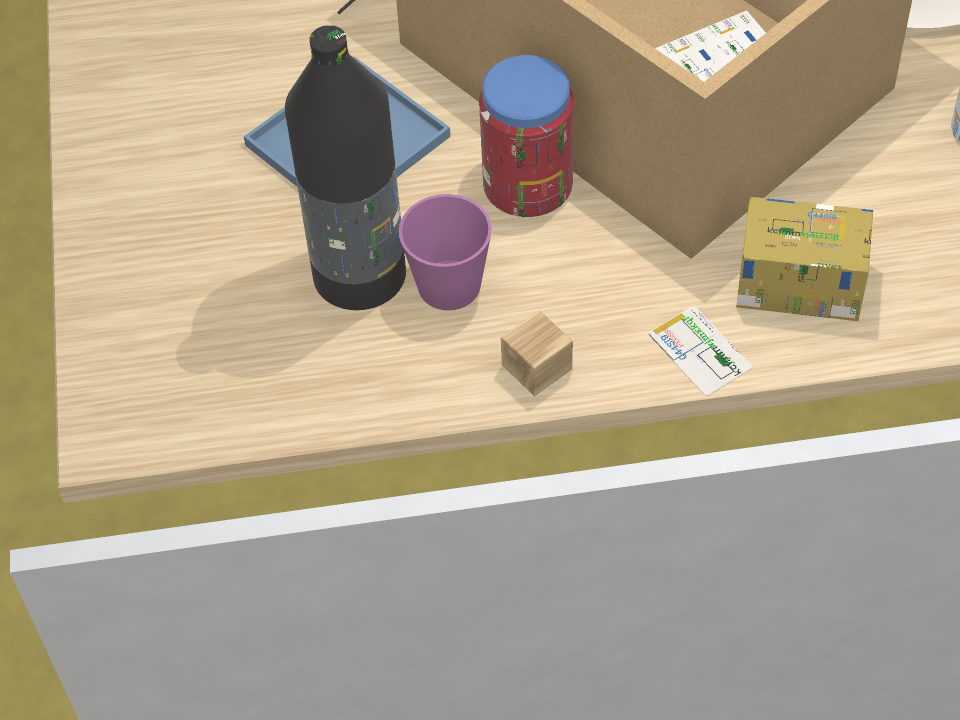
(1) Let me know whether the jar at pixel x=526, y=135 is farther from the camera than 3 m. True or false?
Solution: false
(2) Let me know whether the bottle at pixel x=346, y=176 is farther from the camera than 4 m. True or false?
Solution: false
(3) Let me know whether the cup at pixel x=446, y=242 is farther from the camera than 3 m. True or false?
Solution: false
(4) Let me know whether the spot at x=487, y=108 is farther from the camera than 0.96 m. True or false?
Solution: true
(5) Let me know whether the block at pixel x=537, y=353 is farther from the camera than 1 m. True or false?
Solution: true
(6) Let me know whether the spot at x=495, y=54 is farther from the camera than 0.8 m. True or false?
Solution: true
(7) Which sits in front relative to the camera, the spot at x=597, y=499 or the spot at x=846, y=52? Reply in plain English.
Solution: It looks like the spot at x=597, y=499 is nearer.
